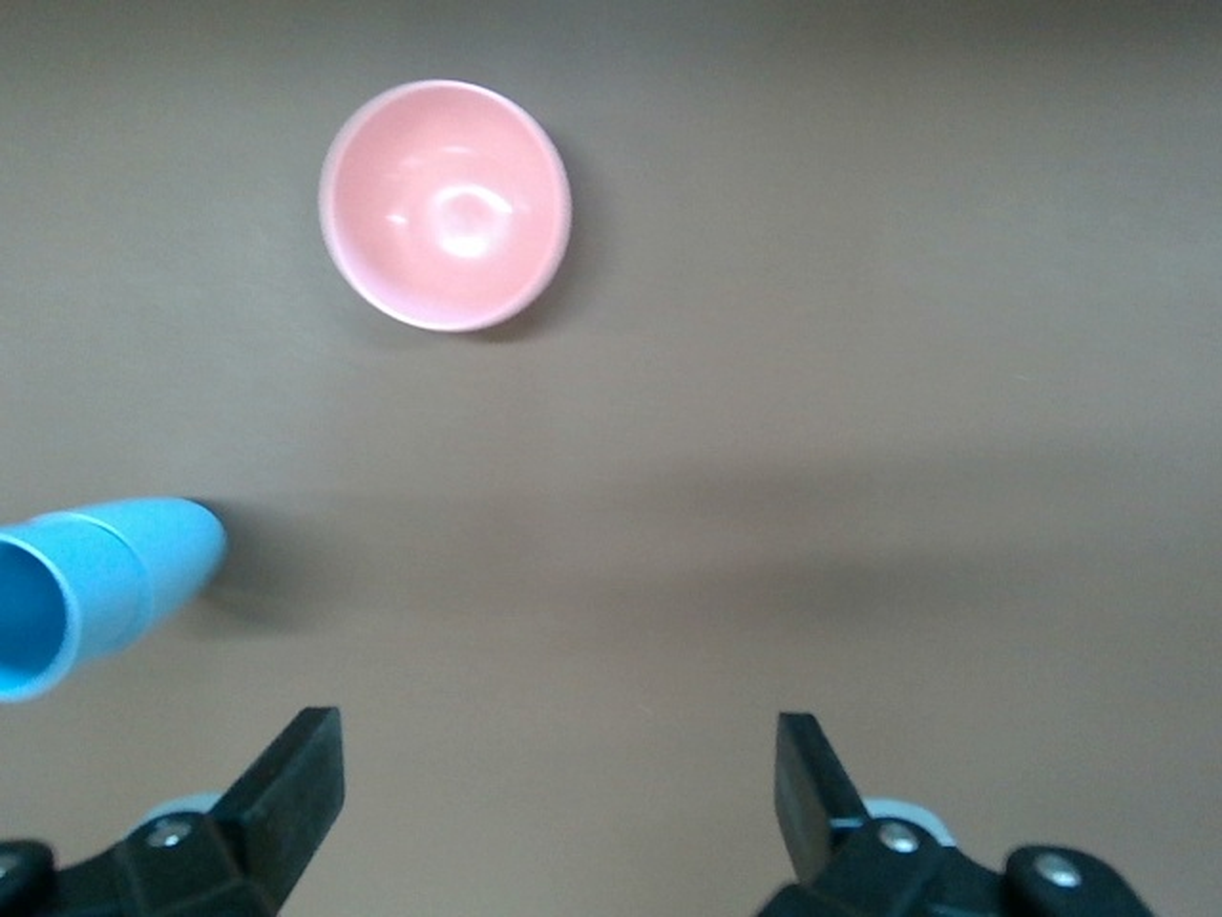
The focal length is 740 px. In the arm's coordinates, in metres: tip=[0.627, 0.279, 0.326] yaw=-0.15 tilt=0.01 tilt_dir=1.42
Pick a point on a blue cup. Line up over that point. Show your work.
Blue cup: at (90, 574)
Spot straight below the gripper: (594, 500)
Error right in the image: about -0.240 m
Error up in the image: about -0.010 m
Image right, in the arm's axes = (cos(yaw), sin(yaw)) = (cos(-0.15), sin(-0.15)) = (0.989, -0.149)
Image up, in the arm's axes = (-sin(yaw), cos(yaw)) = (0.149, 0.989)
Move = error right * image right + error up * image up = -0.240 * (0.989, -0.149) + (-0.010) * (0.149, 0.989) = (-0.239, 0.026) m
Goal = tip + move = (0.627, 0.279) + (-0.239, 0.026) = (0.388, 0.305) m
Length of the move = sqrt((-0.239)^2 + 0.026^2) = 0.240 m
Already lined up (within 0.02 m)? 0.240 >= 0.02, so no
